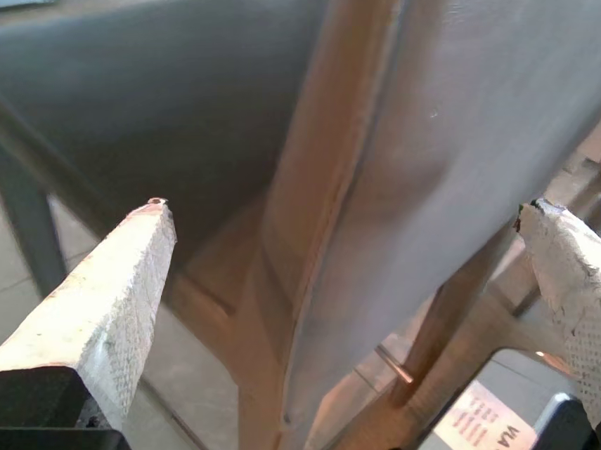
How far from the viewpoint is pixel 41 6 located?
1.580 metres

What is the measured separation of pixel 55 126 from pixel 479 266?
41.9 cm

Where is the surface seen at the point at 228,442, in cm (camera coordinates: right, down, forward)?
(-11.6, 34.9, 71.9)

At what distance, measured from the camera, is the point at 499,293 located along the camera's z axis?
3.404 feet

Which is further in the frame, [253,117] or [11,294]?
[11,294]

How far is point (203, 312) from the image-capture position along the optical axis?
24.8 cm

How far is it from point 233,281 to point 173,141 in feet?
0.434

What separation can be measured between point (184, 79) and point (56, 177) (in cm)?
14.5

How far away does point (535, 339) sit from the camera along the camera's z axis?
95.9 centimetres

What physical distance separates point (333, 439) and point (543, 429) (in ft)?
1.058

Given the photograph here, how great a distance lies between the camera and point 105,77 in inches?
14.83

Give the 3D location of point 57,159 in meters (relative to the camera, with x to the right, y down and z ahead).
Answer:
(-0.161, -0.043, 0.306)

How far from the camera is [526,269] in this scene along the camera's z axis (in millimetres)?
1110

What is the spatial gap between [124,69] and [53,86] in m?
0.059

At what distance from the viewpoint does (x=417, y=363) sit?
0.678 m

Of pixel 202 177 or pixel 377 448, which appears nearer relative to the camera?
pixel 202 177

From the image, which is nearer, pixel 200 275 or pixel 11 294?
pixel 200 275

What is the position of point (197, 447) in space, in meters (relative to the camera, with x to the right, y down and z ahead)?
(-0.162, 0.348, 0.702)

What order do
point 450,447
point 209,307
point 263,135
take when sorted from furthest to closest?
point 450,447
point 263,135
point 209,307

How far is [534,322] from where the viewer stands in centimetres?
99.0

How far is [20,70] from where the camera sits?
0.365 meters

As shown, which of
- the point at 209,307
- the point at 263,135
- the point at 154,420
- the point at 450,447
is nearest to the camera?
the point at 209,307

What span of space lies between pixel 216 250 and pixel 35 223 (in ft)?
1.016
